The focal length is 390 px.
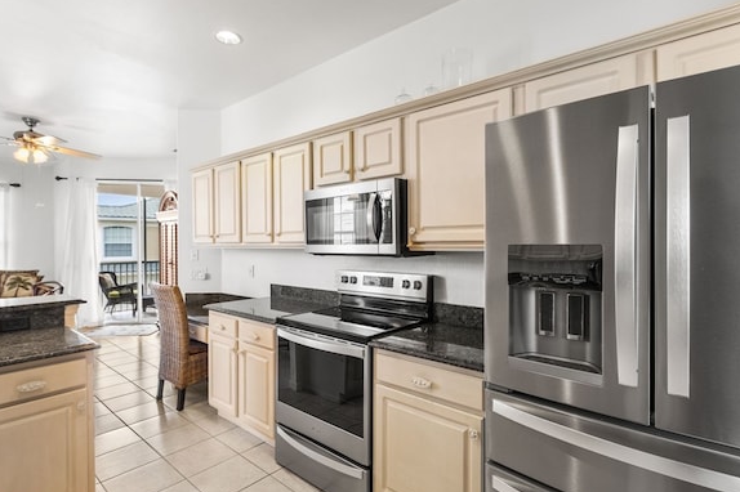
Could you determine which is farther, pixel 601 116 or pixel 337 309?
pixel 337 309

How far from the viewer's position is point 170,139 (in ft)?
17.8

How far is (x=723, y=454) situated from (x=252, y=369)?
7.86 feet

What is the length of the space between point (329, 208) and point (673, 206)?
184cm

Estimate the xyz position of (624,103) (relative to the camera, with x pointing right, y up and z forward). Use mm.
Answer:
(751, 420, 1168)

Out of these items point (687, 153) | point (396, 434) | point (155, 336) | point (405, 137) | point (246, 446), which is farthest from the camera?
point (155, 336)

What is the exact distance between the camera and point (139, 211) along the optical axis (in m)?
6.64

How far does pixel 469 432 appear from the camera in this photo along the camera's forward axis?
1.61 meters

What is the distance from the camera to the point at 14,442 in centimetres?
163

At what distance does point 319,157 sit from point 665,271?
2.08 meters

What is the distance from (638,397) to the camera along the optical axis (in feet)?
3.73

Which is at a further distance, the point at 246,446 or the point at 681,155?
the point at 246,446

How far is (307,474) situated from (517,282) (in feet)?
5.64

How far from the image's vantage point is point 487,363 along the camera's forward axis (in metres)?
1.47

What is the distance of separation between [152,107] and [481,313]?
155 inches

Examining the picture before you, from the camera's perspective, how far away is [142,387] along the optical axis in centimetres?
380

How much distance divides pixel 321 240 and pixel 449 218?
940mm

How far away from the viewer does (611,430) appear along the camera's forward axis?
1.18m

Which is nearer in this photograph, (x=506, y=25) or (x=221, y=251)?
(x=506, y=25)

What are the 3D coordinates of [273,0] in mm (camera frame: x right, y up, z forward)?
(-567, 1445, 2294)

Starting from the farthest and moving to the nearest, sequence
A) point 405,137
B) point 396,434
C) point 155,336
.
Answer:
point 155,336 → point 405,137 → point 396,434

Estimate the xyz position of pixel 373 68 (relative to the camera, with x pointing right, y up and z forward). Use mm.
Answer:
(21, 1266, 2796)

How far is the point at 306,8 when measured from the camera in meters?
2.38
